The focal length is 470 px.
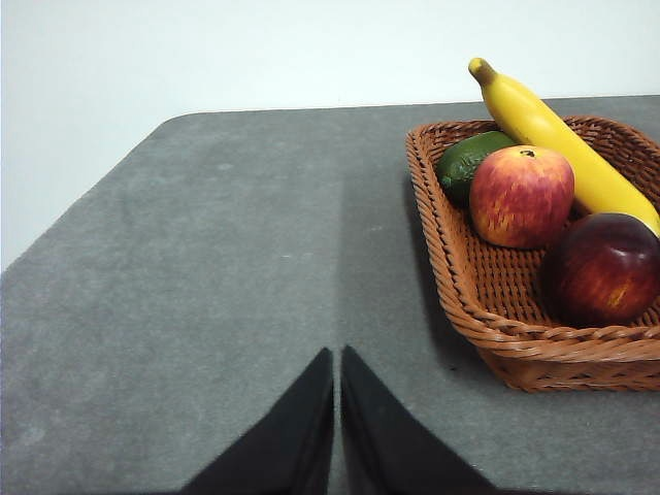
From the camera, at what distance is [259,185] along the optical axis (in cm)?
48.7

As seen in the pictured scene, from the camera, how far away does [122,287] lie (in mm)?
347

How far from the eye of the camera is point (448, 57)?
0.664 meters

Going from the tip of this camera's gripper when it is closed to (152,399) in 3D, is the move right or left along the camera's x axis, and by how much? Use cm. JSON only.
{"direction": "left", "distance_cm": 10.3}

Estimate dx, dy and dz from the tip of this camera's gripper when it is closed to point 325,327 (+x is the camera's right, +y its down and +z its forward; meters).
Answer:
(-0.009, 0.022, 0.178)

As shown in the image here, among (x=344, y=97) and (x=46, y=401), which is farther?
(x=344, y=97)

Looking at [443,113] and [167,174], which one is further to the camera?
[443,113]

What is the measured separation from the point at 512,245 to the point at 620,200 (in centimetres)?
7.9

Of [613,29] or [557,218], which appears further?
[613,29]

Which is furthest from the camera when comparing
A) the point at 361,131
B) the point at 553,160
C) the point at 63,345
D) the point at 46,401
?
the point at 361,131

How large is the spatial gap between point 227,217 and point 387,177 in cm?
16.9

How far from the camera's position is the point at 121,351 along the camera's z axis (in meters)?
0.291

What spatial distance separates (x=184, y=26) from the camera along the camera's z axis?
2.141ft

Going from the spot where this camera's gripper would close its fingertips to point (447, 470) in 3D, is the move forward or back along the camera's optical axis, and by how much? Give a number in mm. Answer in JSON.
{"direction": "back", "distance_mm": 53}

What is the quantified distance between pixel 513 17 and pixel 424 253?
44.7 cm

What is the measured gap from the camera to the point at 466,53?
661 millimetres

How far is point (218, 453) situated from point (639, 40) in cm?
74.3

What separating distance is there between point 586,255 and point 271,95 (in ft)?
1.814

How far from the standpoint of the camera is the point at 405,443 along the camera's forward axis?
0.254ft

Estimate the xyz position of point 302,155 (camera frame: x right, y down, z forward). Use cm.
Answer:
(-4.2, -11.0, 55.4)

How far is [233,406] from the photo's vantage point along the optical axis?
0.829ft

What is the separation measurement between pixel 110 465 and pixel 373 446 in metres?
0.202

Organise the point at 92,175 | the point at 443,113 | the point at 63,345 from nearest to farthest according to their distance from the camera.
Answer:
the point at 63,345 → the point at 443,113 → the point at 92,175

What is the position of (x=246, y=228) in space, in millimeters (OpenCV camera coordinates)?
(-80, -17, 413)

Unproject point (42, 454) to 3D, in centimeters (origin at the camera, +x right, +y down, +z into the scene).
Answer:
(-14.7, 10.3, 23.3)

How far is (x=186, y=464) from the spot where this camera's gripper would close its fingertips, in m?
0.146

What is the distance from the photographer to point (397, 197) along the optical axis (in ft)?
1.476
